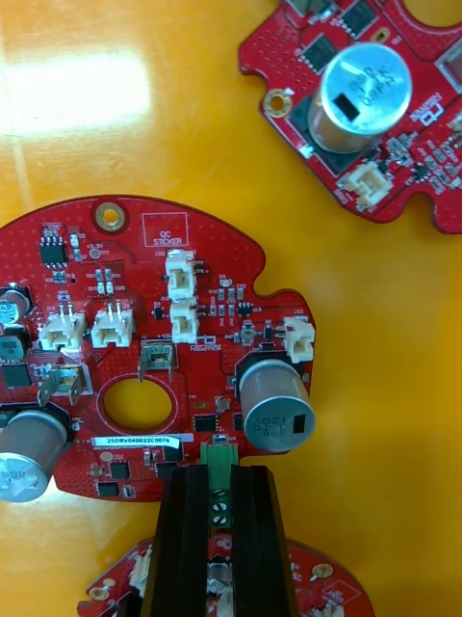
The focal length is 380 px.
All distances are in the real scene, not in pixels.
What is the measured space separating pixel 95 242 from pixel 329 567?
11.2 centimetres

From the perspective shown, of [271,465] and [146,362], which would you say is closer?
[146,362]

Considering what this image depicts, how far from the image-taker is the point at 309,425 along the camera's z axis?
8.5cm

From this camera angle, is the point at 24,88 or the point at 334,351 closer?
the point at 24,88

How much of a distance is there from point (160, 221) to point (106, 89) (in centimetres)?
3.5

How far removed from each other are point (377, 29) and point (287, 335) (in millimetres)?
70

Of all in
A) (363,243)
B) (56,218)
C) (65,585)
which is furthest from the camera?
(65,585)

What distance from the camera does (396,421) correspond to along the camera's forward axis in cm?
11.4

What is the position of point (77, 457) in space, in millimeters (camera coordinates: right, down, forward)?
(-39, 43, 101)

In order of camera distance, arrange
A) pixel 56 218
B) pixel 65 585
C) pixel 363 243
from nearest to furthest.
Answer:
pixel 56 218, pixel 363 243, pixel 65 585

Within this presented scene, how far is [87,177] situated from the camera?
0.298 ft

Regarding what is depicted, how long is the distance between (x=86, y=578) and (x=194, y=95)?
0.493 ft

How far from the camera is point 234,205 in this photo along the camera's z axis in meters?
0.094

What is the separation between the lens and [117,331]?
0.084 metres

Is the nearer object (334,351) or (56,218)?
(56,218)

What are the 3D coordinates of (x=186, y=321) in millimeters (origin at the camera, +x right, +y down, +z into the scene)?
(-8, 5, 86)

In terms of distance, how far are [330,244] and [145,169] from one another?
0.050 meters

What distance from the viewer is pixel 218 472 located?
100 mm

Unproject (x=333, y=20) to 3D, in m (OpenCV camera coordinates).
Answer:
(0.024, -0.060, 0.080)

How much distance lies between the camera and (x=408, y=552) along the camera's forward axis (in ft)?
0.424

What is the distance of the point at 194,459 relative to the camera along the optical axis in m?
0.104

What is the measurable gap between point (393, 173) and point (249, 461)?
3.49 inches

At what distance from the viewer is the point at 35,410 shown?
94 millimetres
